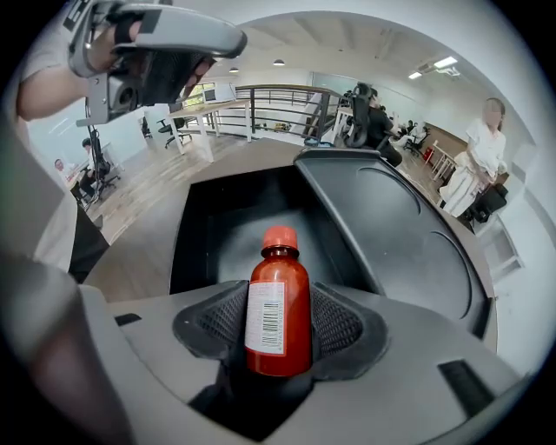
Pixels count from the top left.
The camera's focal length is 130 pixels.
Depth reading at the bottle at (279, 299)?
Answer:
roughly 0.10 m
Give me the depth of the point at (294, 335).
Answer:
roughly 0.09 m
Would the point at (367, 147) be farther from the viewpoint than the point at (364, 122)? Return a boolean.
Answer:
true
Report the depth value at the point at (353, 131).
Answer:
roughly 1.49 m
Report the depth value at the point at (381, 129).
Answer:
roughly 1.19 m
what is distance of the point at (361, 136) to the camera
Answer:
roughly 1.38 m
Report the depth value at the point at (283, 316).
Answer:
roughly 0.09 m
Distance from the bottle at (279, 299) to the point at (381, 129)?
Answer:
roughly 2.04 m
